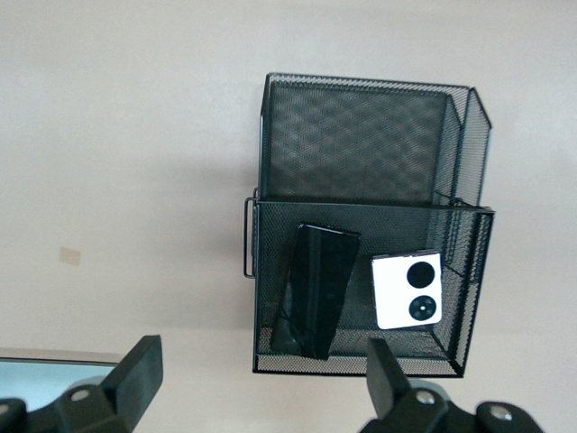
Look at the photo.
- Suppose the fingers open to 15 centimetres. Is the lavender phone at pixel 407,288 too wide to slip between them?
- no
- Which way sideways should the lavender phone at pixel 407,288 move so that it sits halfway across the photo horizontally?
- left
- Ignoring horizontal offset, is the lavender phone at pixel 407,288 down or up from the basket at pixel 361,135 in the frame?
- down
